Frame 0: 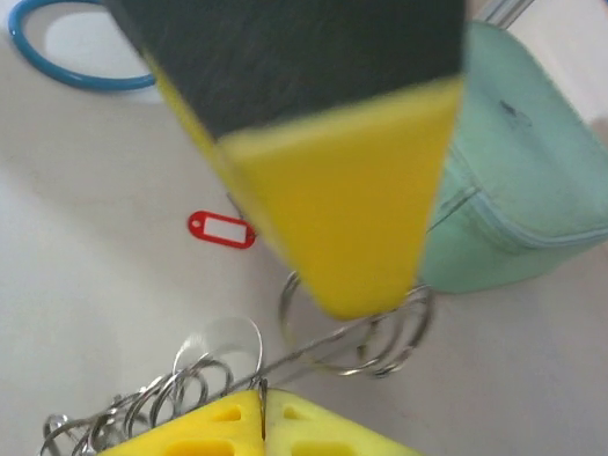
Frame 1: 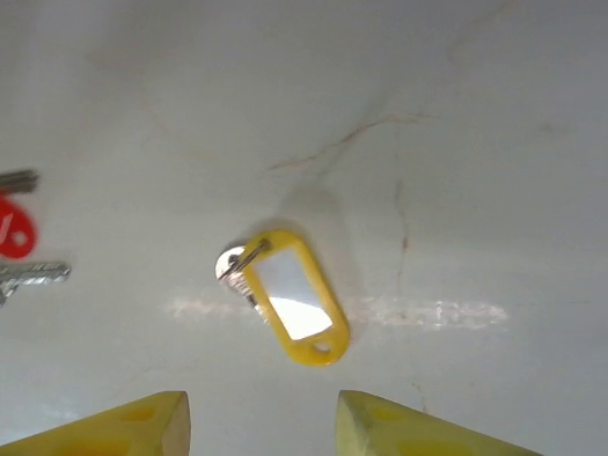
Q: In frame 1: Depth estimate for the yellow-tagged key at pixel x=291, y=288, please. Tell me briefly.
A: Close to 0.144 meters.
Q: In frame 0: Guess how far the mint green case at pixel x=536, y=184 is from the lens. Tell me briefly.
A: About 0.349 meters from the camera.
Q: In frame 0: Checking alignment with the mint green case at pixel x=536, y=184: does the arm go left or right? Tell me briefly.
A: Looks like right.
